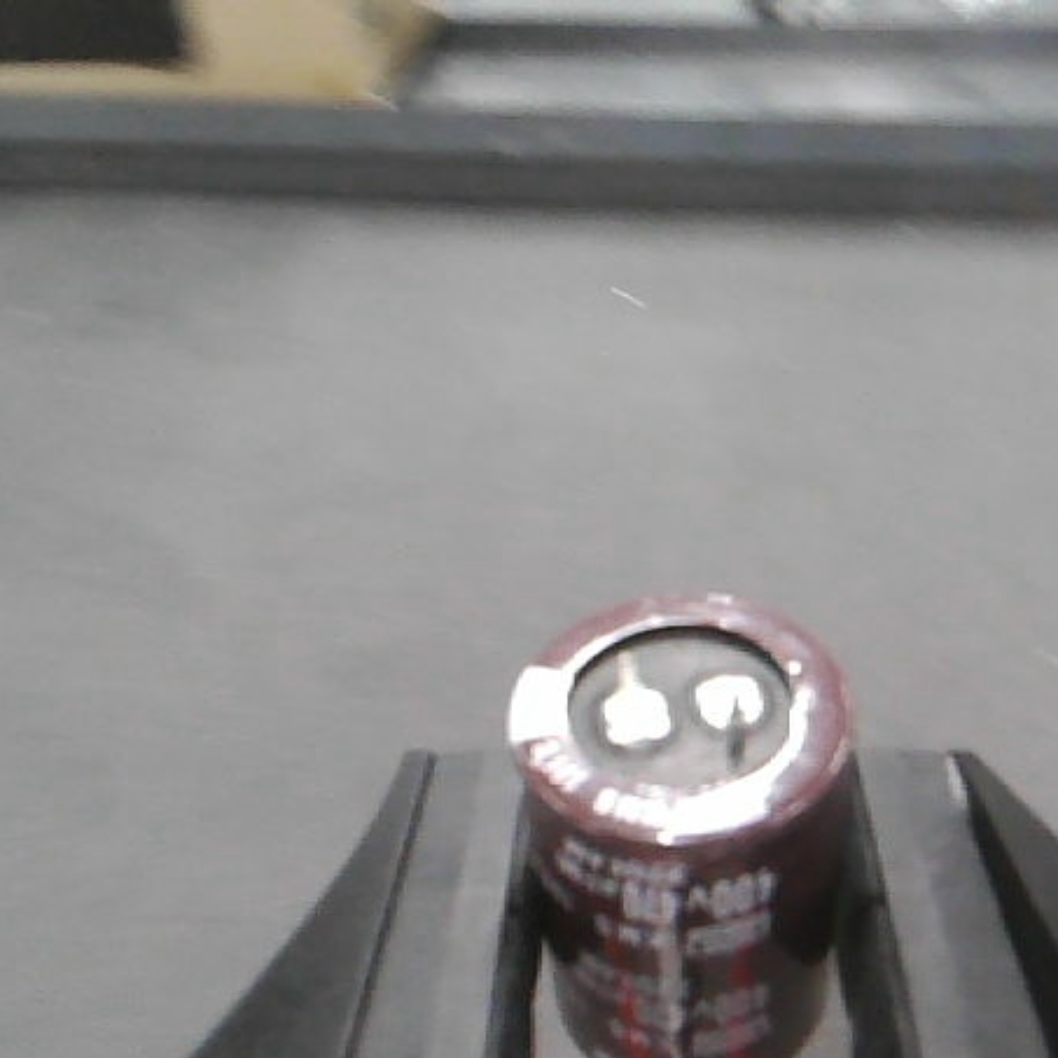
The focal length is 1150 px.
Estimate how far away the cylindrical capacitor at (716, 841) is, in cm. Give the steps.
Actual size ≈ 2.8 cm
Endpoints: (535, 873), (850, 819)
Size in pixels = √((850 − 535)² + (873 − 819)²) = 320 px
Depth = focal length × actual size ÷ size in pixels = 1150 × 2.8 ÷ 320 = 10.1 cm
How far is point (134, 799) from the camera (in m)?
0.48
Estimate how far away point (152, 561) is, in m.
0.59
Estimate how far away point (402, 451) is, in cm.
65.6
